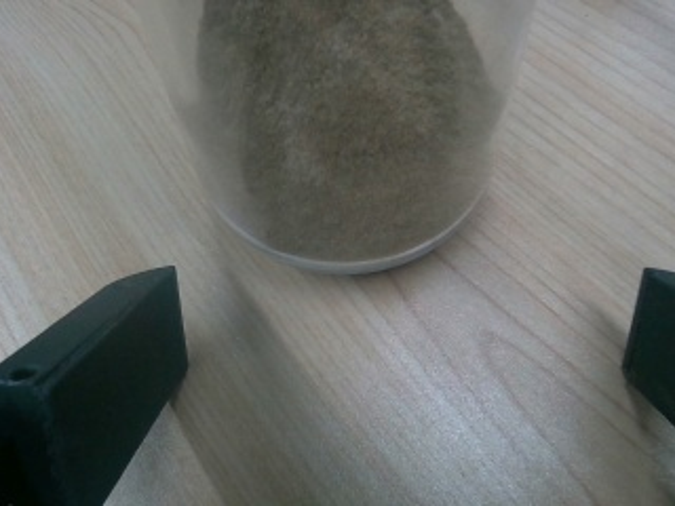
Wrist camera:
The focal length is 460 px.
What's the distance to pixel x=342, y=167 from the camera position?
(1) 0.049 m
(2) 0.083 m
(2)
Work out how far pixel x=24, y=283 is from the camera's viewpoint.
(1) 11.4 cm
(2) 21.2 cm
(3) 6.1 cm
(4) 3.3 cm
(1)
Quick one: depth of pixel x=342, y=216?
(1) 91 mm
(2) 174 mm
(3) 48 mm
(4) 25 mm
(1)
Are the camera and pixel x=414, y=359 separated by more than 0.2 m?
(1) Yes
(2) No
(2)
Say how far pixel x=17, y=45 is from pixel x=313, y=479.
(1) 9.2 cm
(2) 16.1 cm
(2)
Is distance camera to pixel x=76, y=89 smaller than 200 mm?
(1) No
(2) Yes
(2)
